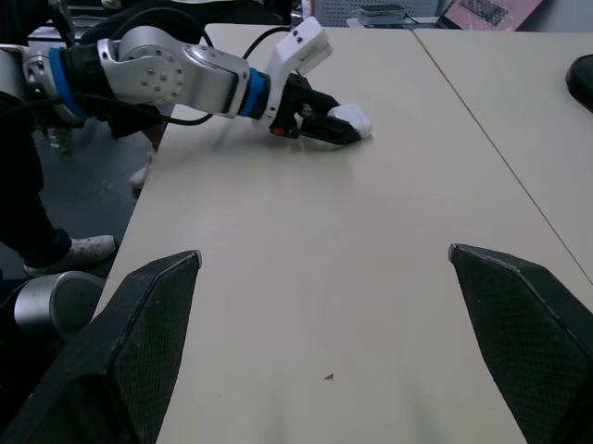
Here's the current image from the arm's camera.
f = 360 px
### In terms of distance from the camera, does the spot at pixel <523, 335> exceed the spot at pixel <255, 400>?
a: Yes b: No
b

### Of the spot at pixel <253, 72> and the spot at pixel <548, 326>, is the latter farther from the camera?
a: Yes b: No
b

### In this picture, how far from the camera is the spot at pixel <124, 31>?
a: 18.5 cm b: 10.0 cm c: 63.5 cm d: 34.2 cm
d

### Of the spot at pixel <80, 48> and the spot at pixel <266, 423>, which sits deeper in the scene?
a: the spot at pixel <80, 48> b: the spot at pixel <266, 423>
a

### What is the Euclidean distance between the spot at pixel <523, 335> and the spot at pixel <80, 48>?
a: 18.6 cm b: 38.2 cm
b

